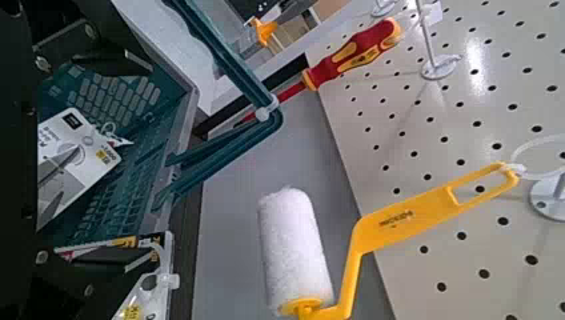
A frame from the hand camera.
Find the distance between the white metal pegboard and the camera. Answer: 297 mm
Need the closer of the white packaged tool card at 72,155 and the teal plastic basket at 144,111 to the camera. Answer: the white packaged tool card
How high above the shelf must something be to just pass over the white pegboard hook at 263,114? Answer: 175 mm
